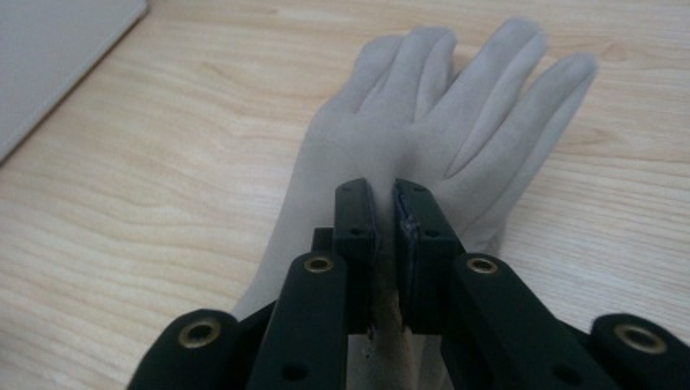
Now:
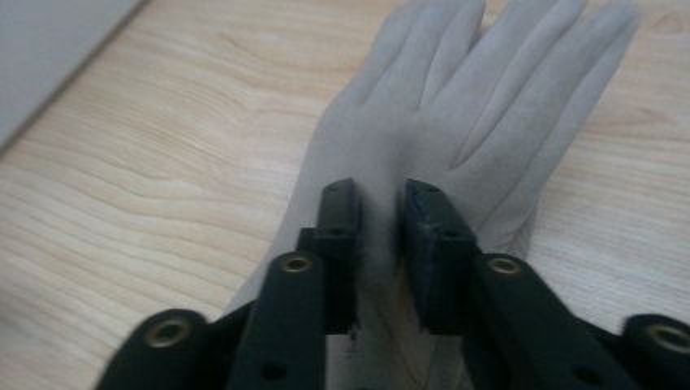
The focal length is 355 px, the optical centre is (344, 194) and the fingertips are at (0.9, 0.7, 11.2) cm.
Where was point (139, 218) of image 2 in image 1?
[128, 245]
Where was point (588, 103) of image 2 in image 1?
[559, 132]
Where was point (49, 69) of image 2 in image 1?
[33, 99]
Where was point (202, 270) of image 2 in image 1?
[194, 294]
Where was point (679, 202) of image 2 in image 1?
[631, 213]
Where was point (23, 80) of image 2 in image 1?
[7, 111]
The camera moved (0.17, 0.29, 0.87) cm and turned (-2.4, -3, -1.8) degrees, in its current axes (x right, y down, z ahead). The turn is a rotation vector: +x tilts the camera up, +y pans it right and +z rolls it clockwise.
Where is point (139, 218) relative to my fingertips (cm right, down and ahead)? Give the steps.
Same point in image 1: (128, 245)
Lens distortion: small, but the shift is too small to rely on once the turn is undone
Depth ~ 16.0 cm
Right of the camera = (x - centre x) * depth / focal length = (139 - 344) * 16.0 / 355 = -9.2 cm
Down from the camera = (y - centre y) * depth / focal length = (218 - 194) * 16.0 / 355 = 1.1 cm
Offset = (right, down, depth) - fingertips = (-9.2, 1.1, 16.0) - (0.9, 0.7, 11.2) = (-10.1, 0.4, 4.8) cm
Between the fingers? no
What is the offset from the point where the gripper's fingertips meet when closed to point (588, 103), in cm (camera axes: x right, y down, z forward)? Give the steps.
Same point in image 1: (559, 132)
Lens distortion: small, but the shift is too small to rely on once the turn is undone
Depth ~ 12.1 cm
Right of the camera = (x - centre x) * depth / focal length = (588 - 344) * 12.1 / 355 = 8.3 cm
Down from the camera = (y - centre y) * depth / focal length = (103 - 194) * 12.1 / 355 = -3.1 cm
Offset = (right, down, depth) - fingertips = (8.3, -3.1, 12.1) - (0.9, 0.7, 11.2) = (7.4, -3.8, 0.9) cm
Between the fingers? no
